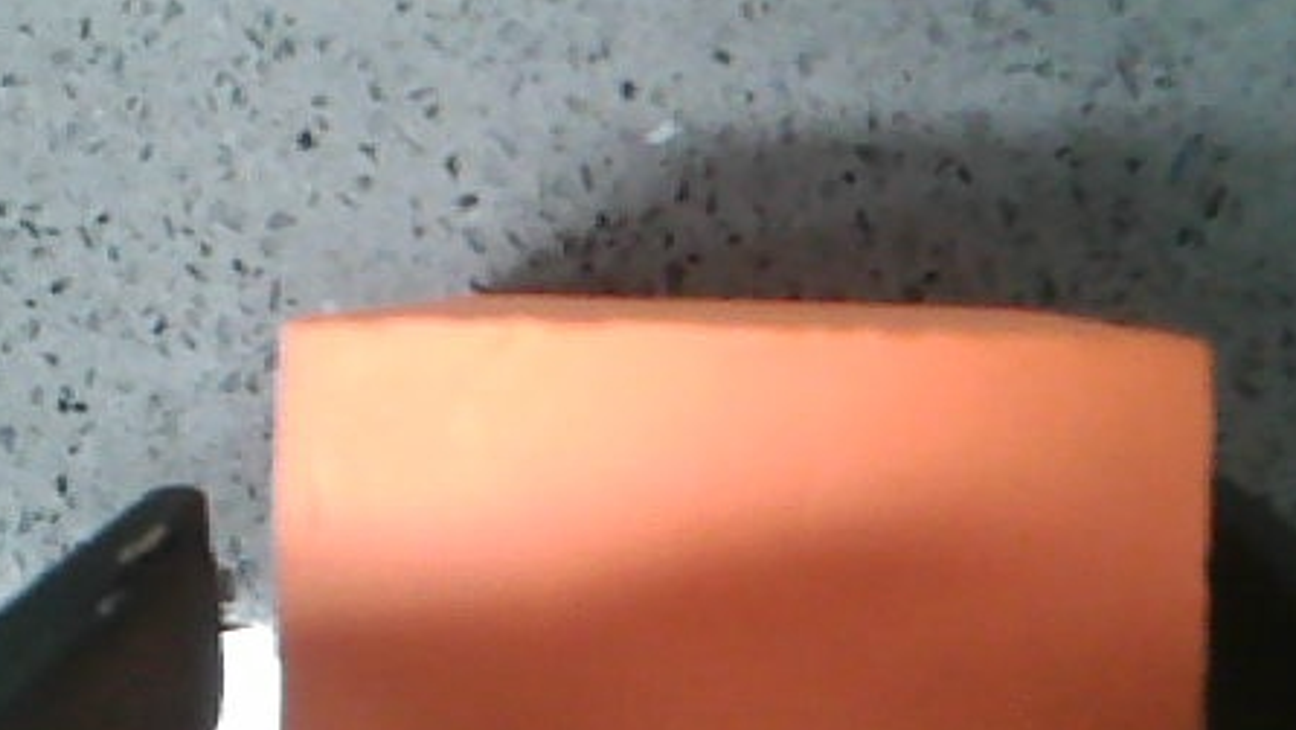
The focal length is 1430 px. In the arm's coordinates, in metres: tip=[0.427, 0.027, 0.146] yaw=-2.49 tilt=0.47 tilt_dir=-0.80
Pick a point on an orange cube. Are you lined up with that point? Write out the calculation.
Orange cube: at (742, 603)
Going straight down, the gripper lands at: (709, 586)
Gap right in the image ~ 0.003 m
Gap up in the image ~ 0.004 m
Image right, in the arm's axes = (cos(yaw), sin(yaw)) = (cos(-2.49), sin(-2.49)) = (-0.795, -0.606)
Image up, in the arm's axes = (-sin(yaw), cos(yaw)) = (0.606, -0.795)
Move = gap right * image right + gap up * image up = 0.003 * (-0.795, -0.606) + 0.004 * (0.606, -0.795) = (0.000, -0.005) m
New position = tip + move = (0.427, 0.027) + (0.000, -0.005) = (0.427, 0.022) m
Distance to move = sqrt(0.000**2 + (-0.005)**2) = 0.005 m
Lined up (within 0.02 m)? 0.005 < 0.02, so yes
